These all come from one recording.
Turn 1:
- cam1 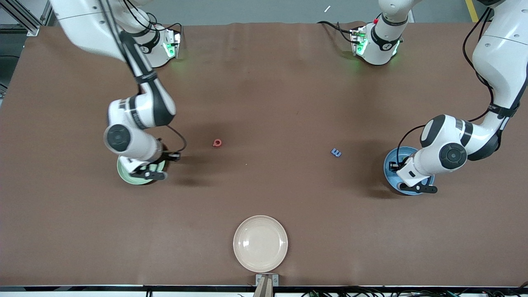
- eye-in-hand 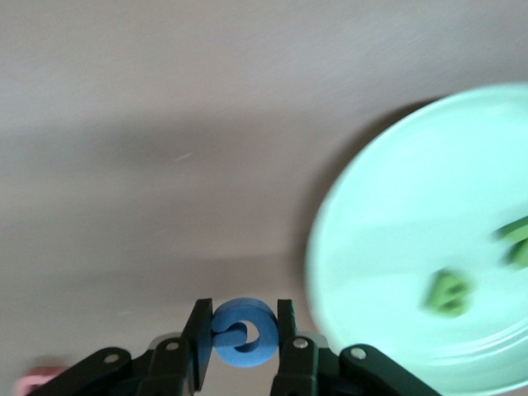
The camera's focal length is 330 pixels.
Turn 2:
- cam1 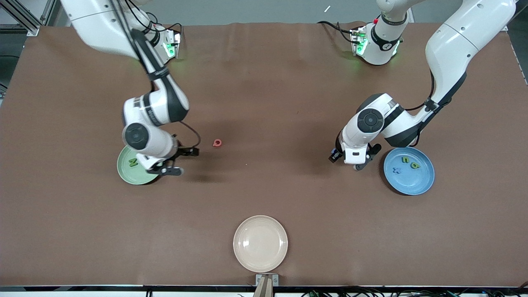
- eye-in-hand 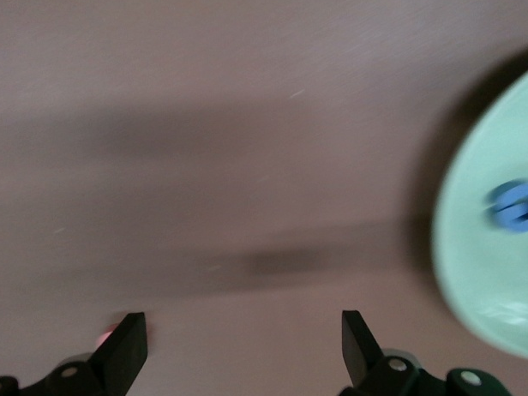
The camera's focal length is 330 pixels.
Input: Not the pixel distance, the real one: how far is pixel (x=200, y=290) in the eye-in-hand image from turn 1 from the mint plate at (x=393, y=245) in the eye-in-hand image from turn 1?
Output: That's roughly 13.1 centimetres.
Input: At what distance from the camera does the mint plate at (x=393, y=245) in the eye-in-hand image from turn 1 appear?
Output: It's about 21.2 centimetres away.
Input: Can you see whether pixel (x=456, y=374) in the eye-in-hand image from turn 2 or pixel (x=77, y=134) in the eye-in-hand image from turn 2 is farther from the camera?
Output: I'd go with pixel (x=77, y=134) in the eye-in-hand image from turn 2.
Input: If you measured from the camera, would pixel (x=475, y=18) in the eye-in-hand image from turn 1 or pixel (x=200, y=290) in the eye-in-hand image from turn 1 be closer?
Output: Pixel (x=475, y=18) in the eye-in-hand image from turn 1, by the look of it.
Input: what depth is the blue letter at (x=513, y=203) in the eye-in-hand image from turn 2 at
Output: 19.3 centimetres, roughly.
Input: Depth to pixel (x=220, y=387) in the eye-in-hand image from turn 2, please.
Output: It's 25.4 centimetres away.
